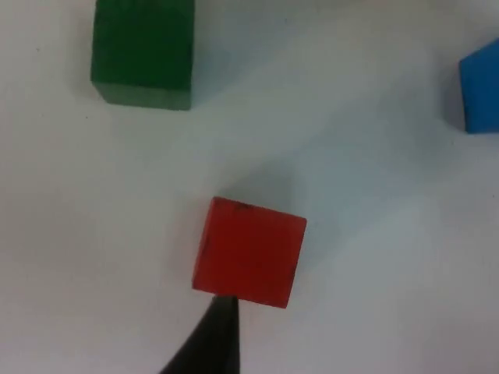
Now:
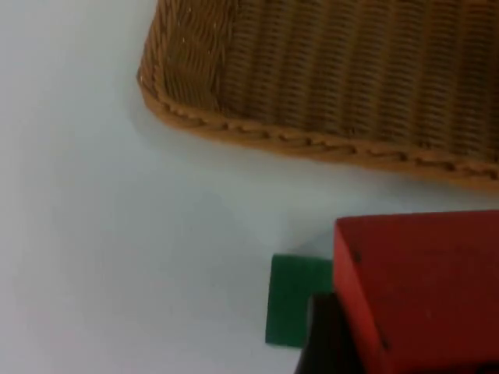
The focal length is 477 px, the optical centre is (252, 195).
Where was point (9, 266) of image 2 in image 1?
out of view
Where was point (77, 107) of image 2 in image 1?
out of view
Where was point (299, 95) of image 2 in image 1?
out of view
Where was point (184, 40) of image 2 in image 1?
out of view
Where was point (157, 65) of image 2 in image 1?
out of view
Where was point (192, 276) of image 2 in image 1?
[16, 43]
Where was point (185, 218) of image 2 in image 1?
out of view
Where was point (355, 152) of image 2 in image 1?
out of view
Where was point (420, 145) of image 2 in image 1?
out of view
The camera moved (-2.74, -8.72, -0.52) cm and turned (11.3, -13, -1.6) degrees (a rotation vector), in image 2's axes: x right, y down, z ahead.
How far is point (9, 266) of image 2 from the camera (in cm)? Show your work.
Same point in image 1: out of view, so can't triangulate
Depth by eye ≈ 33.6 cm
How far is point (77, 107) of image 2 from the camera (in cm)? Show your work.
Same point in image 1: out of view, so can't triangulate
Depth by eye ≈ 36.2 cm
